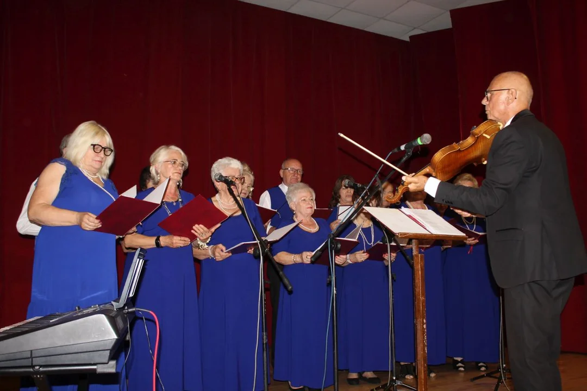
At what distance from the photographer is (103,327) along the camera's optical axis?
1.57 meters

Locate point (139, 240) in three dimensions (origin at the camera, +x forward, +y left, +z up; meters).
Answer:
(3.12, 1.01, -0.29)

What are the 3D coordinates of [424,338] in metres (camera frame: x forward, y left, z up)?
(2.53, -0.69, -0.76)

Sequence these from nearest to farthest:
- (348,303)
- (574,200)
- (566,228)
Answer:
(566,228), (348,303), (574,200)

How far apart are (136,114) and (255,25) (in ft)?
6.07

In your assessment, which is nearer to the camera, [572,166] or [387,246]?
[387,246]

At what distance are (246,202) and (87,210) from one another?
128 cm

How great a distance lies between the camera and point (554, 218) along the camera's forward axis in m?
2.29

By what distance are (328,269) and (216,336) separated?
107 cm

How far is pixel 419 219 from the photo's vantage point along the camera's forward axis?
103 inches

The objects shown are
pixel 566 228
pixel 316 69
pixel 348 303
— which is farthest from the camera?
pixel 316 69

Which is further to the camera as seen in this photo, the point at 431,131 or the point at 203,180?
the point at 431,131

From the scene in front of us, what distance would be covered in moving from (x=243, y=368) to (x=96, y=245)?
4.70ft

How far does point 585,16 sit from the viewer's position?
501cm

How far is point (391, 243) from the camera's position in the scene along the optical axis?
3.42 m

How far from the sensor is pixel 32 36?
14.3 feet

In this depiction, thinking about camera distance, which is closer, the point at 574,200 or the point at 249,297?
the point at 249,297

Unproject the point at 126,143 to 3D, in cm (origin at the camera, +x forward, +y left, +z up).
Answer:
(471, 165, 51)

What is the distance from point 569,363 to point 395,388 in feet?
7.57

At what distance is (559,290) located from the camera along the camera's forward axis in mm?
2289

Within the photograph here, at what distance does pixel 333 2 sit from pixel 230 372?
4420mm

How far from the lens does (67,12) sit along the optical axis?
4.52 metres

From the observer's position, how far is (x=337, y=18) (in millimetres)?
6227
